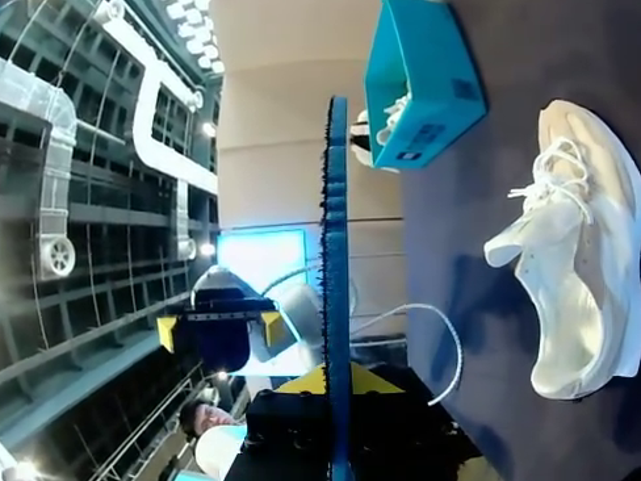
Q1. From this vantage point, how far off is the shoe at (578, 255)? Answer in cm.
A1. 12.9

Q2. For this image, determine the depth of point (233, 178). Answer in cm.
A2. 209.1

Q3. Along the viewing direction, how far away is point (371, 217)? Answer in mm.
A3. 2077

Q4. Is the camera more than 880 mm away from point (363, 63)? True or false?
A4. true

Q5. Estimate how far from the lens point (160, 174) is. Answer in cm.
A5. 580.9

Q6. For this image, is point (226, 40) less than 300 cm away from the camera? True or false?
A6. true

